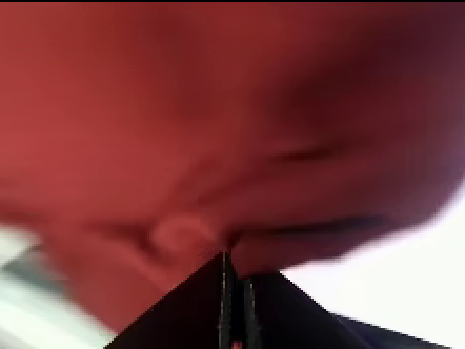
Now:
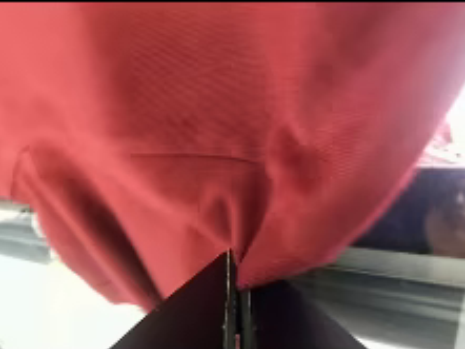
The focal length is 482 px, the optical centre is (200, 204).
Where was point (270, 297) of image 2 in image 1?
on the gripper
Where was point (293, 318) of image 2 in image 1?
on the gripper
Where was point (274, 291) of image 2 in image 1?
on the gripper
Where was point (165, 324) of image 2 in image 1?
on the gripper
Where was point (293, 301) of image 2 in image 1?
on the gripper
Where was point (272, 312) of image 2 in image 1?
on the gripper
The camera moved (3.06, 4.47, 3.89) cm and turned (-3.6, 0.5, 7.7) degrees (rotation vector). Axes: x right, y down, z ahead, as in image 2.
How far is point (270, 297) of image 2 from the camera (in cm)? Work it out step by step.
Match in image 1: it moves with the camera, so can't triangulate
Estimated depth ≈ 12.4 cm
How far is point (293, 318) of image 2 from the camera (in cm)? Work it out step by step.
Match in image 1: it moves with the camera, so can't triangulate
Estimated depth ≈ 11.0 cm
